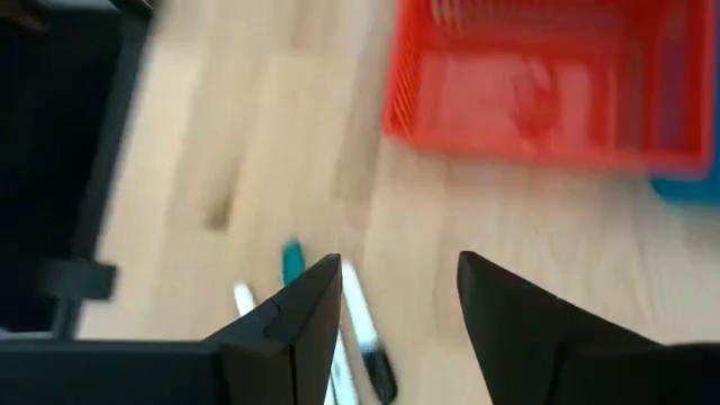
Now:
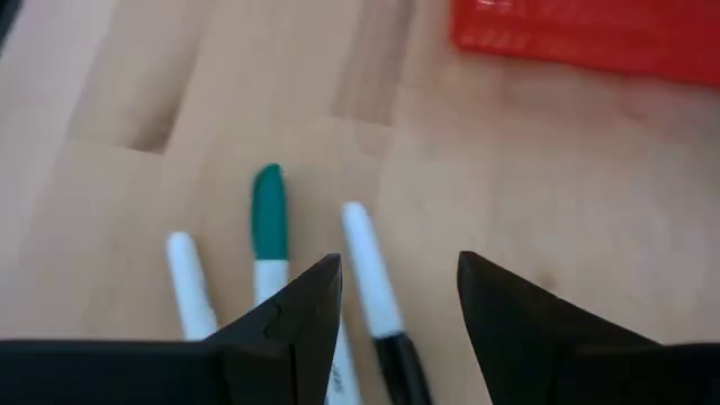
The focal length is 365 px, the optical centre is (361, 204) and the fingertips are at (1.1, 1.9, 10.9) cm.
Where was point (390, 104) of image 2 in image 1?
[369, 189]
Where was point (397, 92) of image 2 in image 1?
[374, 181]
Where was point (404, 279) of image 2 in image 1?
[379, 312]
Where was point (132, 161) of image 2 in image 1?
[206, 237]
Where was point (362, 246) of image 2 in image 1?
[352, 290]
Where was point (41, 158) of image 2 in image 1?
[151, 238]
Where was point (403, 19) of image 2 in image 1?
[377, 128]
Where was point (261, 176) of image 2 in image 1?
[287, 245]
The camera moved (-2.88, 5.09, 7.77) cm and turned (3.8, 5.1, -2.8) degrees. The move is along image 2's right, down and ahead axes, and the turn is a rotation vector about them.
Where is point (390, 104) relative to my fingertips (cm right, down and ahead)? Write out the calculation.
Match in image 1: (369, 189)
Lens distortion: small
Without the rotation = (369, 189) rotated by (-3.8, -5.1, 2.8) degrees = (337, 213)
Disparity in y = 213 - 104 = 109 px
Pixels from centre = 213 - 204 = 9 px
Depth = (focal length × move down - pixels from centre × move ahead) / disparity = (365 × 5.09 - 9 × 7.77) / 109 = (1857.85 - 69.93) / 109 = 1787.92 / 109 = 16.4 cm
Right of the camera = (x - centre x) × depth / focal length = (390 - 361) × 16.4 / 365 = 1.3 cm
Down from the camera = (y - centre y) × depth / focal length = (104 - 204) × 16.4 / 365 = -4.5 cm
From the fingertips = (right, down, depth) - fingertips = (1.3, -4.5, 16.4) - (1.1, 1.9, 10.9) = (0.2, -6.4, 5.5) cm
Between the fingers? no
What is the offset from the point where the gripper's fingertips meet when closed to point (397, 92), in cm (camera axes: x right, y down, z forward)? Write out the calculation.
Match in image 1: (374, 181)
Lens distortion: small
Without the rotation = (374, 181) rotated by (-3.8, -5.1, 2.8) degrees = (342, 205)
Disparity in y = 205 - 92 = 113 px
Pixels from centre = 205 - 204 = 1 px
Depth = (focal length × move down - pixels from centre × move ahead) / disparity = (365 × 5.09 - 1 × 7.77) / 113 = (1857.85 - 7.77) / 113 = 1850.08 / 113 = 16.4 cm
Right of the camera = (x - centre x) × depth / focal length = (397 - 361) × 16.4 / 365 = 1.6 cm
Down from the camera = (y - centre y) × depth / focal length = (92 - 204) × 16.4 / 365 = -5.0 cm
From the fingertips = (right, down, depth) - fingertips = (1.6, -5.0, 16.4) - (1.1, 1.9, 10.9) = (0.5, -6.9, 5.5) cm
Between the fingers? no
